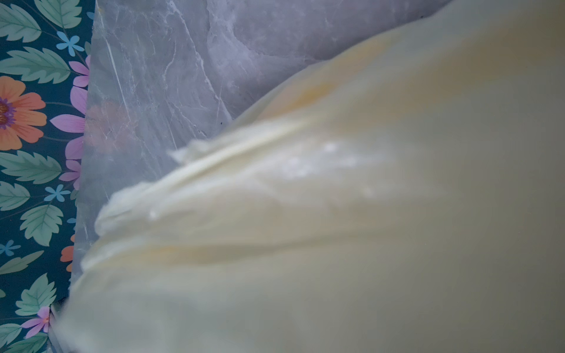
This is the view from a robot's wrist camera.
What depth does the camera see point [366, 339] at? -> 109 millimeters.
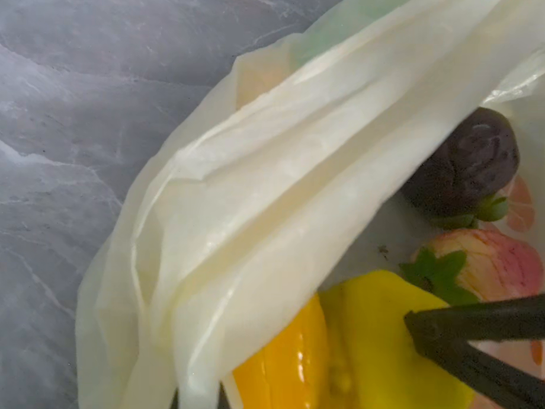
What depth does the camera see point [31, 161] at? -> 180 millimeters.
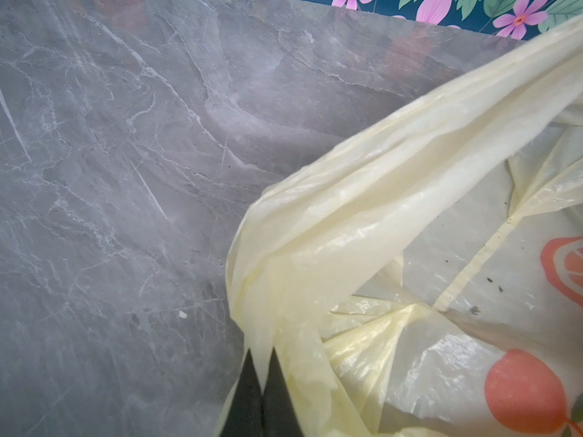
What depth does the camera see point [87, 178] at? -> 181 millimeters.
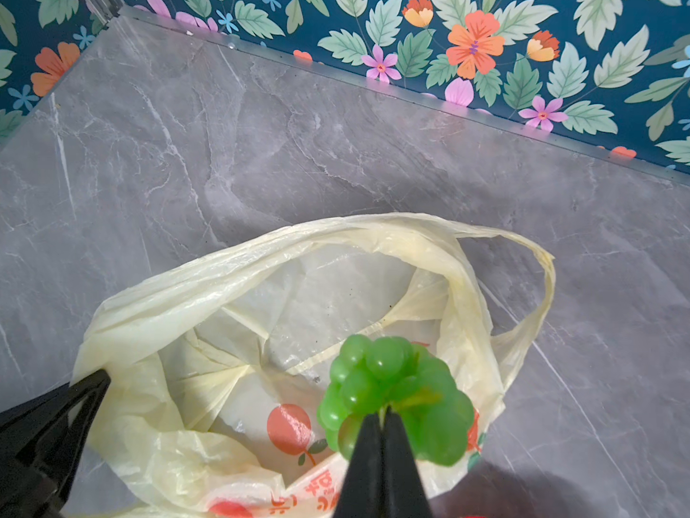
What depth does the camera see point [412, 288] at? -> 369 millimeters.
